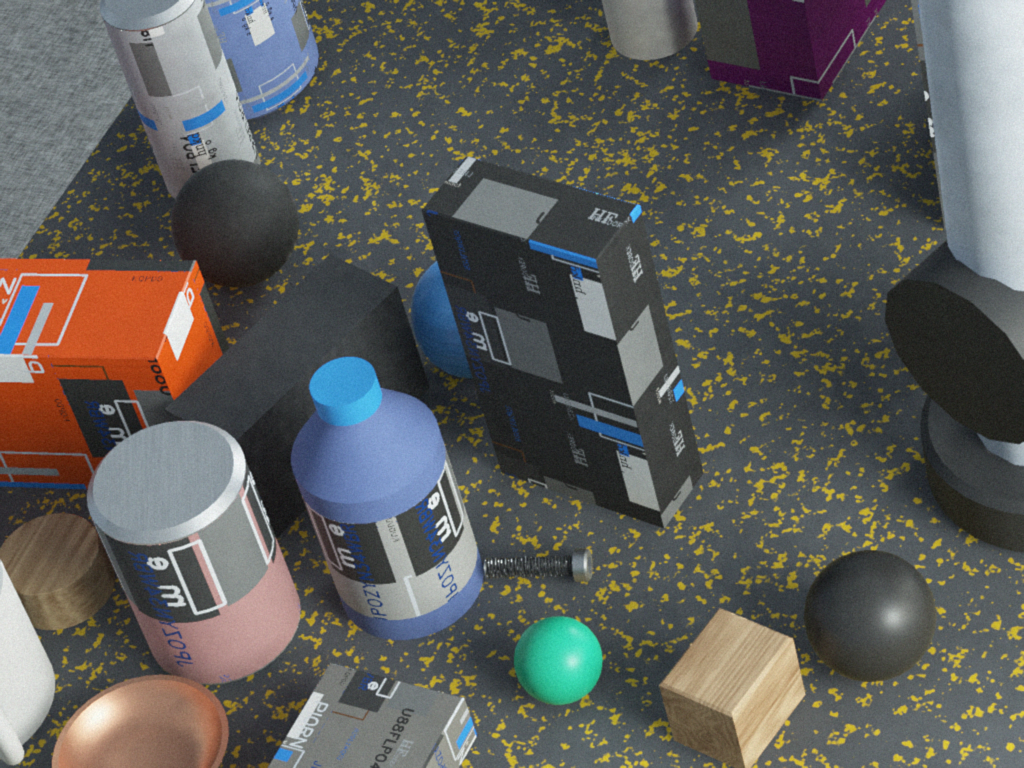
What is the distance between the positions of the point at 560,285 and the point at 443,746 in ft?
0.690

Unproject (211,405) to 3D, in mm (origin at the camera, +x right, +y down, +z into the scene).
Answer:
(-143, 10, 1528)

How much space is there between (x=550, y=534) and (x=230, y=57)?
372 millimetres

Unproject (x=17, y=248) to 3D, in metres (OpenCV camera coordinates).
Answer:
(-0.467, -0.128, 3.033)

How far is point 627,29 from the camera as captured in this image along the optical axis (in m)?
1.737

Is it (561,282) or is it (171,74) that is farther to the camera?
(171,74)

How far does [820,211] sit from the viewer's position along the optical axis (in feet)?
5.380

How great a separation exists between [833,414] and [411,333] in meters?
0.211

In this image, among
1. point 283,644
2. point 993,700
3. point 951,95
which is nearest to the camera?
point 951,95

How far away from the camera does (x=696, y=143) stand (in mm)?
1695

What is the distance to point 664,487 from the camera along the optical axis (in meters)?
1.501

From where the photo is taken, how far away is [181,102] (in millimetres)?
1680

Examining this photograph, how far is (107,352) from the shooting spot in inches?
60.21

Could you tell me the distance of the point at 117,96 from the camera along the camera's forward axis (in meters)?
3.160

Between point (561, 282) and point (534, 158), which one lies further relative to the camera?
point (534, 158)

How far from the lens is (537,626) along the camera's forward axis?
1.438 meters

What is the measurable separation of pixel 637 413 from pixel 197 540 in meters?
0.207
